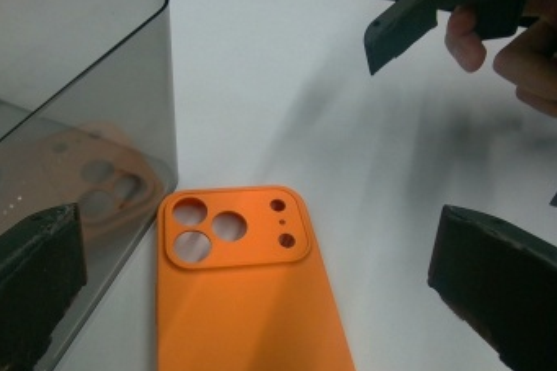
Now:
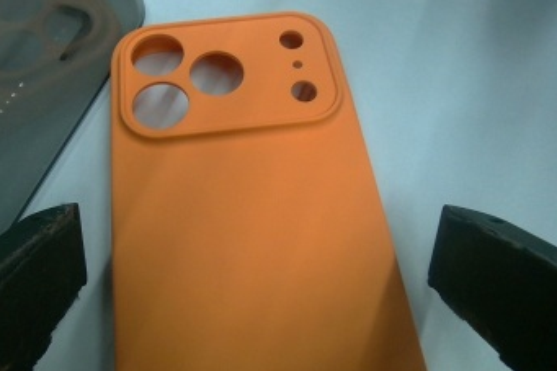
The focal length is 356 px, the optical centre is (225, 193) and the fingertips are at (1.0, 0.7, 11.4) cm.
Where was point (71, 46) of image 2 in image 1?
[127, 199]
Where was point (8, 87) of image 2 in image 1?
[88, 228]
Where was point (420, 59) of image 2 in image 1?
[363, 218]
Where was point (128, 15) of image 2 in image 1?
[168, 181]
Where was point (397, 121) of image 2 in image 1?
[350, 261]
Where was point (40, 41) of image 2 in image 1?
[110, 197]
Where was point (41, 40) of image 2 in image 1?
[111, 196]
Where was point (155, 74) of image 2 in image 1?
[188, 224]
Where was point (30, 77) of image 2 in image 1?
[99, 221]
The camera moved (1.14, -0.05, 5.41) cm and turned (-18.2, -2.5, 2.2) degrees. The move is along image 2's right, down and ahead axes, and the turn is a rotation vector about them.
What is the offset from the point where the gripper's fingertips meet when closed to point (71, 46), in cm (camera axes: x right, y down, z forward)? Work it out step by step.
In image 1: (127, 199)
Lens distortion: small
Corrected for the turn = (127, 199) rotated by (18.2, 2.5, -2.2) degrees = (138, 87)
Disparity in x = 138 - 71 = 67 px
Pixels from centre = 138 - 225 = -87 px
Depth = (focal length · move right - pixels from centre · move ahead) / disparity = (356 · 1.14 - (-87) · 5.41) / 67 = (405.84 - (-470.67)) / 67 = 876.51 / 67 = 13.1 cm
Right of the camera = (x - centre x) · depth / focal length = (71 - 225) · 13.1 / 356 = -5.7 cm
Down from the camera = (y - centre y) · depth / focal length = (46 - 193) · 13.1 / 356 = -5.4 cm
From the fingertips = (right, down, depth) - fingertips = (-5.7, -5.4, 13.1) - (1.0, 0.7, 11.4) = (-6.7, -6.1, 1.7) cm
Between the fingers? no
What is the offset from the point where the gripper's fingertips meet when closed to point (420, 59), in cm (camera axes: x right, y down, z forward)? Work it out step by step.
In image 1: (363, 218)
Lens distortion: small
Corrected for the turn = (363, 218) rotated by (18.2, 2.5, -2.2) degrees = (385, 96)
Disparity in y = 96 - 59 = 37 px
Pixels from centre = 96 - 193 = -97 px
Depth = (focal length · move down - pixels from centre · move ahead) / disparity = (356 · (-0.05) - (-97) · 5.41) / 37 = (-17.8 - (-524.77)) / 37 = 506.97 / 37 = 13.7 cm
Right of the camera = (x - centre x) · depth / focal length = (420 - 225) · 13.7 / 356 = 7.5 cm
Down from the camera = (y - centre y) · depth / focal length = (59 - 193) · 13.7 / 356 = -5.2 cm
From the fingertips = (right, down, depth) - fingertips = (7.5, -5.2, 13.7) - (1.0, 0.7, 11.4) = (6.5, -5.9, 2.3) cm
Between the fingers? no
